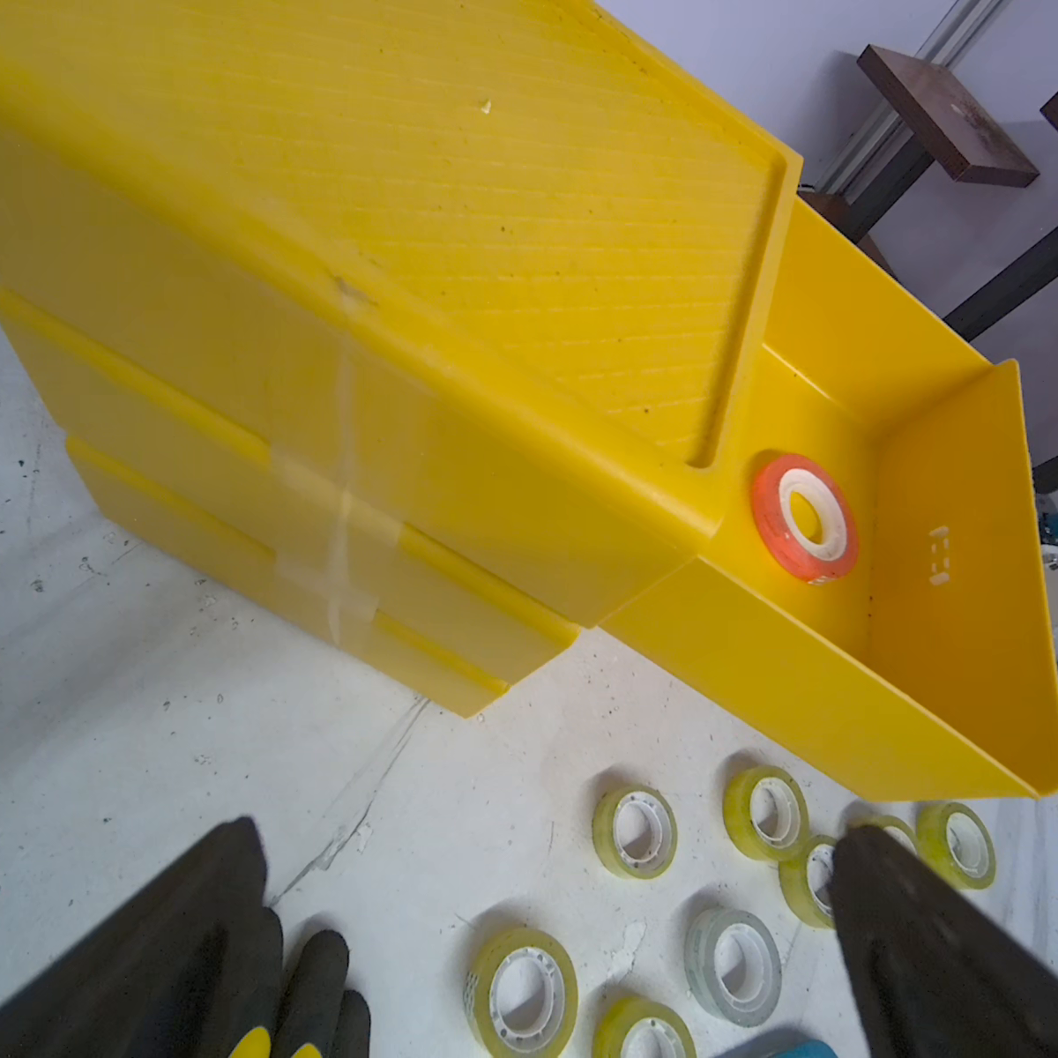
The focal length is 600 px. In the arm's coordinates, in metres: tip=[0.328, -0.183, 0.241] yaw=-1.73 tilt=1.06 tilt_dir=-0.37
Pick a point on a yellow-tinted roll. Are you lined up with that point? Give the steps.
Yellow-tinted roll: pixel (525, 949)
Where the gripper would land if lowered vertically: (377, 894)
Error right in the image ~ 0.067 m
Error up in the image ~ -0.021 m
Image right, in the arm's axes = (cos(yaw), sin(yaw)) = (cos(-1.73), sin(-1.73)) = (-0.159, -0.987)
Image up, in the arm's axes = (-sin(yaw), cos(yaw)) = (0.987, -0.159)
Move = error right * image right + error up * image up = 0.067 * (-0.159, -0.987) + (-0.021) * (0.987, -0.159) = (-0.031, -0.063) m
New position = tip + move = (0.328, -0.183) + (-0.031, -0.063) = (0.297, -0.246) m
Length of the move = sqrt((-0.031)**2 + (-0.063)**2) = 0.070 m
Lined up (within 0.02 m)? 0.070 >= 0.02, so no
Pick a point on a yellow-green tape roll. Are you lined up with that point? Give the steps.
Yellow-green tape roll: pixel (765, 813)
Where the gripper would land if lowered vertically: (377, 894)
Error right in the image ~ 0.222 m
Error up in the image ~ 0.042 m
Image right, in the arm's axes = (cos(yaw), sin(yaw)) = (cos(-1.73), sin(-1.73)) = (-0.159, -0.987)
Image up, in the arm's axes = (-sin(yaw), cos(yaw)) = (0.987, -0.159)
Move = error right * image right + error up * image up = 0.222 * (-0.159, -0.987) + 0.042 * (0.987, -0.159) = (0.006, -0.226) m
New position = tip + move = (0.328, -0.183) + (0.006, -0.226) = (0.334, -0.409) m
Length of the move = sqrt(0.006**2 + (-0.226)**2) = 0.226 m
Lined up (within 0.02 m)? 0.226 >= 0.02, so no
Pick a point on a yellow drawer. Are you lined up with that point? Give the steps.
Yellow drawer: pixel (348, 553)
Where the gripper would land if lowered vertically: (377, 894)
Error right in the image ~ -0.040 m
Error up in the image ~ 0.093 m
Image right, in the arm's axes = (cos(yaw), sin(yaw)) = (cos(-1.73), sin(-1.73)) = (-0.159, -0.987)
Image up, in the arm's axes = (-sin(yaw), cos(yaw)) = (0.987, -0.159)
Move = error right * image right + error up * image up = -0.040 * (-0.159, -0.987) + 0.093 * (0.987, -0.159) = (0.098, 0.025) m
New position = tip + move = (0.328, -0.183) + (0.098, 0.025) = (0.426, -0.158) m
Length of the move = sqrt(0.098**2 + 0.025**2) = 0.101 m
Lined up (within 0.02 m)? 0.101 >= 0.02, so no
